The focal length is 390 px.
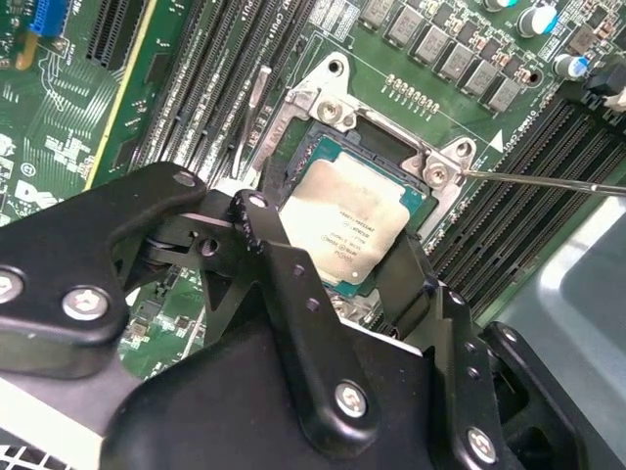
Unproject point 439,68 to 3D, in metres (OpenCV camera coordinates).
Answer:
(0.044, -0.056, 0.131)

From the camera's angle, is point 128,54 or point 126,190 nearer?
point 126,190

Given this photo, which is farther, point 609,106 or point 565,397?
point 609,106

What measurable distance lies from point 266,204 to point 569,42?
0.382 feet

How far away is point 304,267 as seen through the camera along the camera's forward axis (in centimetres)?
8.8

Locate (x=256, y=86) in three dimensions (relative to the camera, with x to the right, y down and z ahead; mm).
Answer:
(-19, -51, 135)

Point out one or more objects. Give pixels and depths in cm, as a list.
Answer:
- socket (315, 107): 13.4 cm
- cpu (347, 220): 14.8 cm

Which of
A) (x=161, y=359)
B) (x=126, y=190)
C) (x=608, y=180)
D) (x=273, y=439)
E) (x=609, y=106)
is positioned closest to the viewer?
(x=273, y=439)

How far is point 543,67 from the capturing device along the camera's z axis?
0.135 m

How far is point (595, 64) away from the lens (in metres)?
0.133

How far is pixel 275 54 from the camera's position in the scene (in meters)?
0.130

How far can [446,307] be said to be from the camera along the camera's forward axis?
110mm

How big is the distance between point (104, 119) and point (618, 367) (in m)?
0.198

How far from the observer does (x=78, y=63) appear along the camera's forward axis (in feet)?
0.432

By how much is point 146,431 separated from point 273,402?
0.020 meters

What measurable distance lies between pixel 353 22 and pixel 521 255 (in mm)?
117

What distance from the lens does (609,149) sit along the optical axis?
14.5 centimetres

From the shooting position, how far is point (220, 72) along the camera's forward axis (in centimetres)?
13.2
